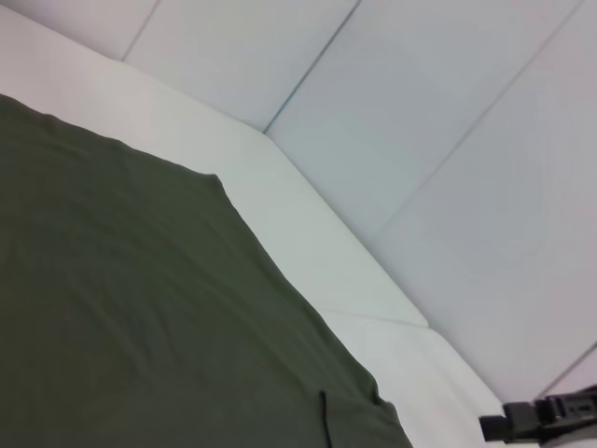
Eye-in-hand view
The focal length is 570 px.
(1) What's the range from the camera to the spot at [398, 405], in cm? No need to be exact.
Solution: About 63cm.
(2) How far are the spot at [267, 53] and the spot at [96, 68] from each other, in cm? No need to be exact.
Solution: About 38cm.
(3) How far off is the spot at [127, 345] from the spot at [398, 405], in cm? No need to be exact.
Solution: About 34cm.
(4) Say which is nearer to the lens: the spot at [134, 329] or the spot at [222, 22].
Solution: The spot at [134, 329].
